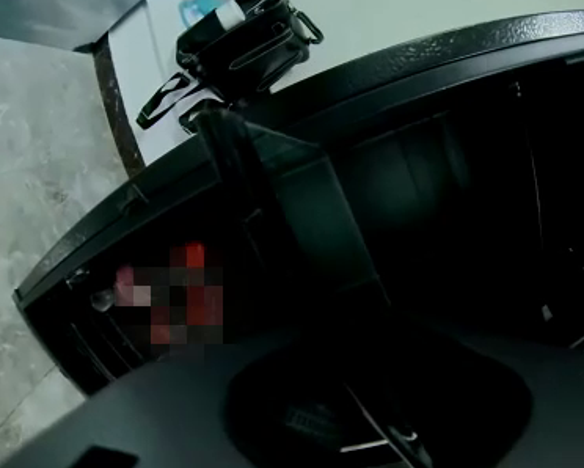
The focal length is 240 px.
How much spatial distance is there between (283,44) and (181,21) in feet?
1.135

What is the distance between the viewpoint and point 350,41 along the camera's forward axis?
57.9cm

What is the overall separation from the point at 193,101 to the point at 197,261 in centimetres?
50.6

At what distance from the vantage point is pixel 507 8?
0.364 meters

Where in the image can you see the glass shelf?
(299,208)

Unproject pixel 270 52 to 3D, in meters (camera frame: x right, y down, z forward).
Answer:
(-0.078, -0.438, 0.497)

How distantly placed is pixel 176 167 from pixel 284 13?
1.751 feet

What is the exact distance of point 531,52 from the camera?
7.0 centimetres

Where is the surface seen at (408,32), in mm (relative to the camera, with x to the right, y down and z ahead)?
(329, -637, 516)

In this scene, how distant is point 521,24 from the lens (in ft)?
0.211

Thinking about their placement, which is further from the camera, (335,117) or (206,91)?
(206,91)

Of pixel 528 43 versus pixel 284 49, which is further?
pixel 284 49

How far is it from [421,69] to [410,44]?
16 mm

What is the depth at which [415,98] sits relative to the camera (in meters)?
0.110

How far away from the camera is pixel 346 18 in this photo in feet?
1.830

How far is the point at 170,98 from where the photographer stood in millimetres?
560

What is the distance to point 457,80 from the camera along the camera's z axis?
0.093 m
